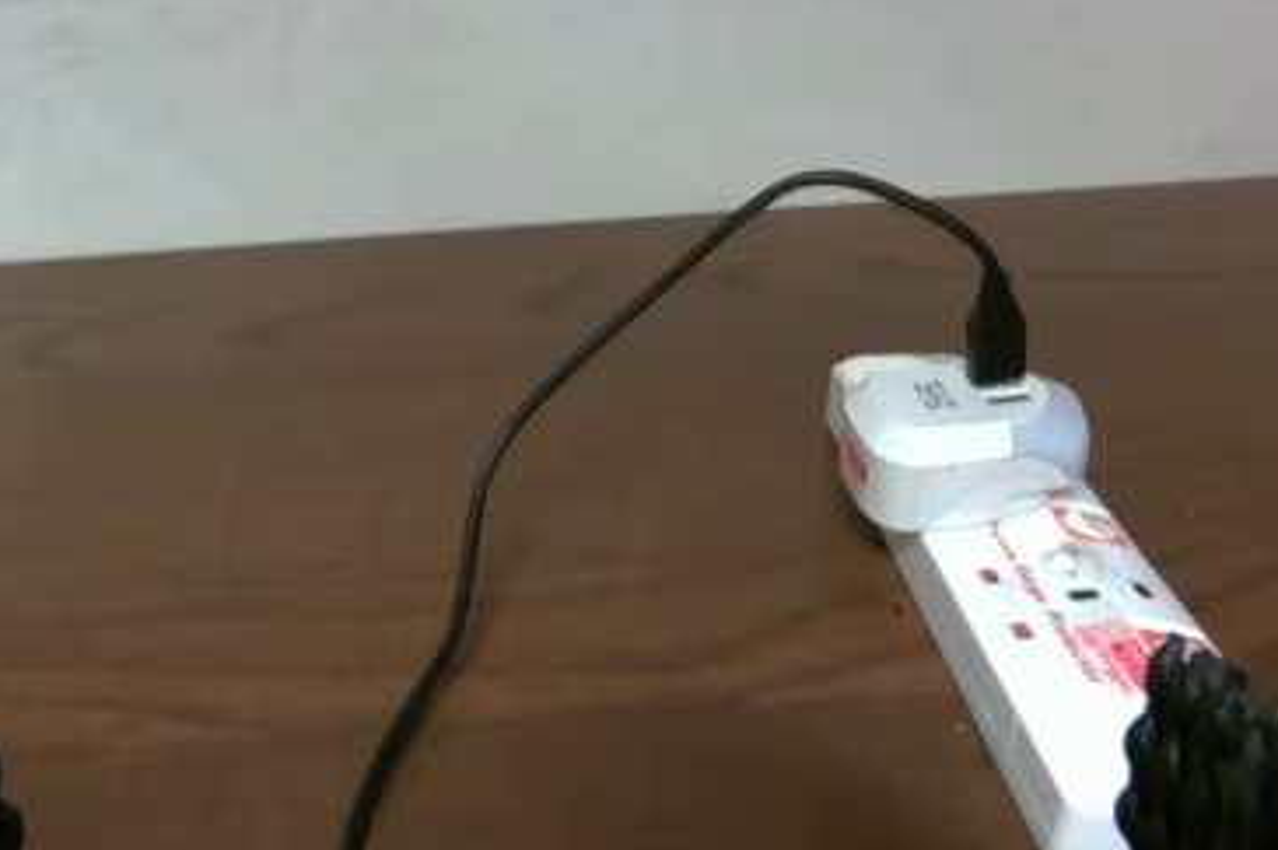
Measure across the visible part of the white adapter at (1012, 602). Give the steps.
True size ≈ 6.4 cm
Edge pixels: (938, 642), (1130, 541)
Size in pixels = √((1130 - 938)² + (642 - 541)²) = 217 px
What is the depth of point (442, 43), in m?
0.569
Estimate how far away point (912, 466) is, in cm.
32.7
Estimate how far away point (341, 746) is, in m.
0.313
